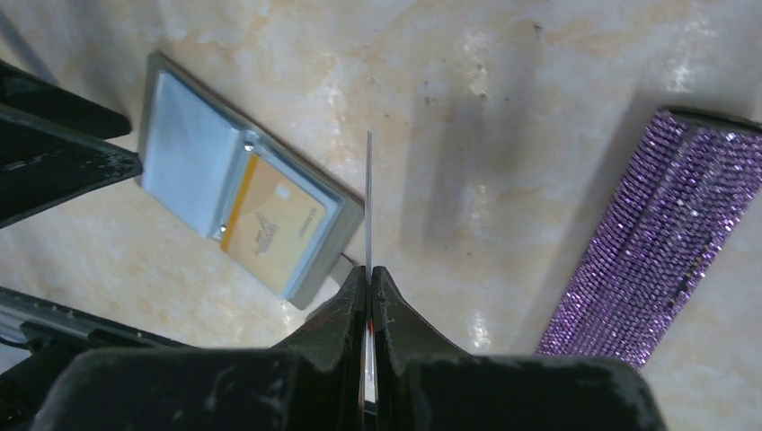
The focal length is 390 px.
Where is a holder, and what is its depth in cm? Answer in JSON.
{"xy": [193, 153], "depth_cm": 23.9}
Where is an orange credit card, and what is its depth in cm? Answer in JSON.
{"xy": [270, 221], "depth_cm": 23.6}
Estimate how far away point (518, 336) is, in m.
0.214
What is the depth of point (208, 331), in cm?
34.9
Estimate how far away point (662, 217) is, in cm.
12.7
